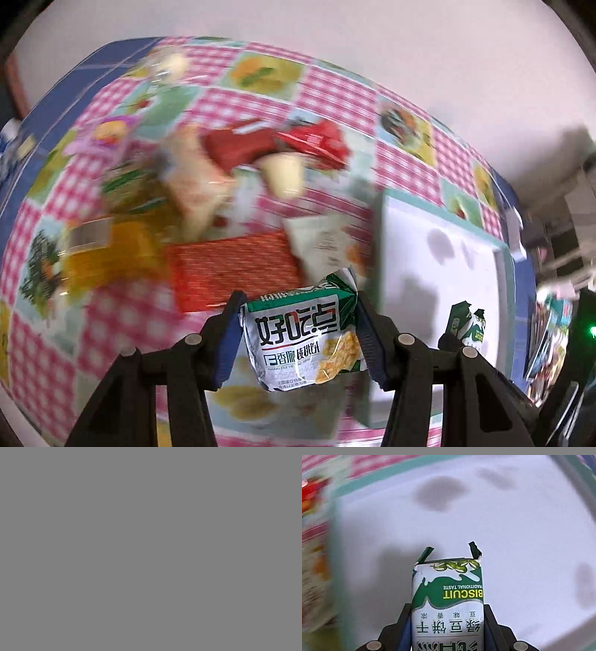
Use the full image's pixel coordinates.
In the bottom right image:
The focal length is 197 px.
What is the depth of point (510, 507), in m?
0.193
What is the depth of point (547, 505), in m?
0.191
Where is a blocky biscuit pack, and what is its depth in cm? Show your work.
Pixel: (448, 613)
Edges: (411, 606), (483, 605)
Span in the image = sqrt((483 - 411)**2 + (606 - 605)**2) = 72 px
Physical span ~ 3.8 cm
Distance from the camera = focal length * physical span / span in the image = 197 * 3.8 / 72 = 10.4 cm
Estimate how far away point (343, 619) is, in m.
0.146
